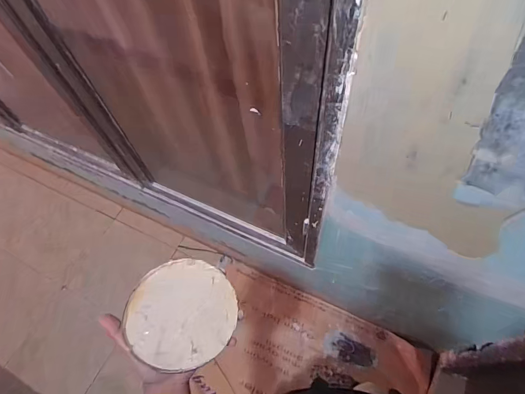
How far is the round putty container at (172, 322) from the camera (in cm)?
45.8
